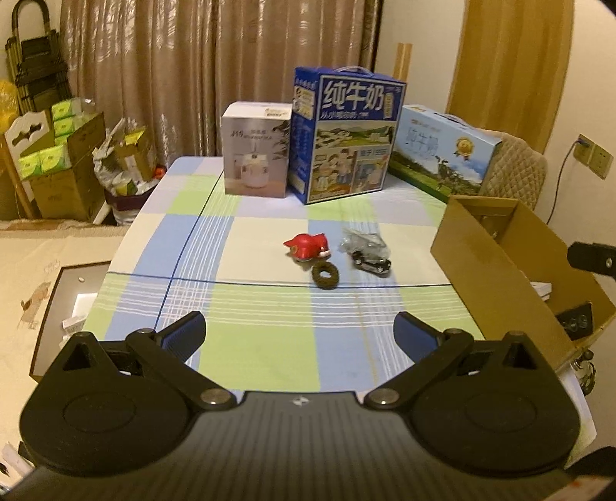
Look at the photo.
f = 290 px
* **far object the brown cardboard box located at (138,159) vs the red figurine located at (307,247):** brown cardboard box
